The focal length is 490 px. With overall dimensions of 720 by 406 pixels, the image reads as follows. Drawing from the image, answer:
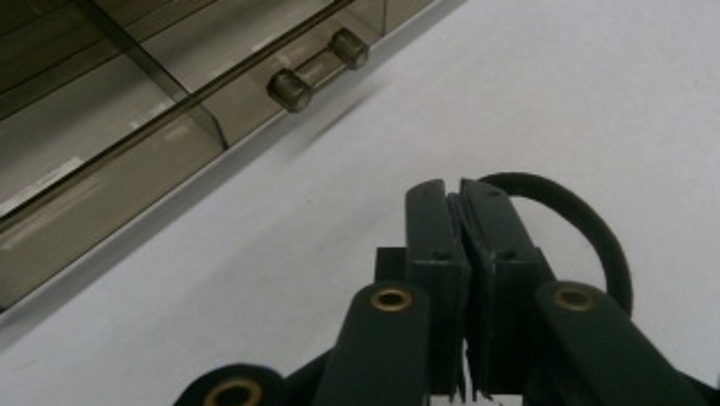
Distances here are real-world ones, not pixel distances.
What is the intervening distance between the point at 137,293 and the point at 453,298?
4.05 inches

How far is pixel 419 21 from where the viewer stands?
0.19 m

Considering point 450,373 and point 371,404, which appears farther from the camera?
point 450,373

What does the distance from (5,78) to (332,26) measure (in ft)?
0.34

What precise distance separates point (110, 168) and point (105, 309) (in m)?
0.04

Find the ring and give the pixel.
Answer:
(591,232)

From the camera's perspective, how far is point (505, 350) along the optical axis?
3.01 inches

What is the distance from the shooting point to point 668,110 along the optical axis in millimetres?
177

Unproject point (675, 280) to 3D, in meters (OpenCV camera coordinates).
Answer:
(0.100, 0.025, 0.148)

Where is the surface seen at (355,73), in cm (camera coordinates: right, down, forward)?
(-0.1, -4.7, 18.0)

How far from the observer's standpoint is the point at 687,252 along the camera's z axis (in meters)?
0.15

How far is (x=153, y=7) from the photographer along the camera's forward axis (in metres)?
0.18

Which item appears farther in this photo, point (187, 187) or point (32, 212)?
point (187, 187)

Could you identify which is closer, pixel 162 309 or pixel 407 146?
pixel 162 309

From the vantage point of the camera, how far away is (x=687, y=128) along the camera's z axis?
6.83 inches

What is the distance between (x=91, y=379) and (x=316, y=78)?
10.4 cm

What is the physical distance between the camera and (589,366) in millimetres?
56

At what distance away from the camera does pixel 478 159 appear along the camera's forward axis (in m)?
0.17
